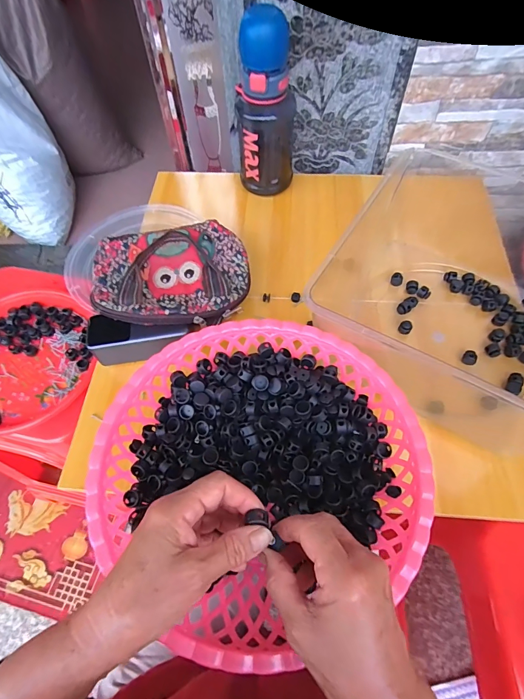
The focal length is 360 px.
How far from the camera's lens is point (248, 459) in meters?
0.38

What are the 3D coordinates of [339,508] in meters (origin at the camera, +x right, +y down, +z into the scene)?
(0.076, 0.157, 0.346)

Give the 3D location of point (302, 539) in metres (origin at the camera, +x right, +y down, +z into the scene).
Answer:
(0.026, 0.124, 0.227)

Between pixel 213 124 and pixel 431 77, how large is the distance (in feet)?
1.41

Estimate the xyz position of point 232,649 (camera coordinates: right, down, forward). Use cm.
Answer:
(-2.3, 23.1, 26.1)

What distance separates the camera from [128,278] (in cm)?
48.2

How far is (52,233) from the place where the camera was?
1339 millimetres

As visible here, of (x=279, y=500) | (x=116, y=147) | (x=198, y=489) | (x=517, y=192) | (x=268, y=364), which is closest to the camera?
(x=198, y=489)

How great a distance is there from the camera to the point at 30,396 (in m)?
0.51

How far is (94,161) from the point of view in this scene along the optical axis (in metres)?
1.46

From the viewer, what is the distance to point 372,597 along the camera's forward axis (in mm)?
200

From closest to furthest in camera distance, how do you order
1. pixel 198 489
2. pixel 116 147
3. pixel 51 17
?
pixel 198 489 → pixel 51 17 → pixel 116 147

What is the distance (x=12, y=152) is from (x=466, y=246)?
1.29 meters

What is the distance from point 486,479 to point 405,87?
59.0 centimetres

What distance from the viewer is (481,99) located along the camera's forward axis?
0.61 m

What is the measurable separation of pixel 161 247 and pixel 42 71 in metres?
1.11

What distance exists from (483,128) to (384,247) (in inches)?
11.32

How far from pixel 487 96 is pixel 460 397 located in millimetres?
492

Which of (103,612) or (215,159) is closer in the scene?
(103,612)

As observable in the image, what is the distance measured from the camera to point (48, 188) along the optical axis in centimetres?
126.2

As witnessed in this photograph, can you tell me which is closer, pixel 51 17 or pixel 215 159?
pixel 215 159

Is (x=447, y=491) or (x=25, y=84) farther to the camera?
(x=25, y=84)

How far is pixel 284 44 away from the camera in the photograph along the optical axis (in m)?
0.52
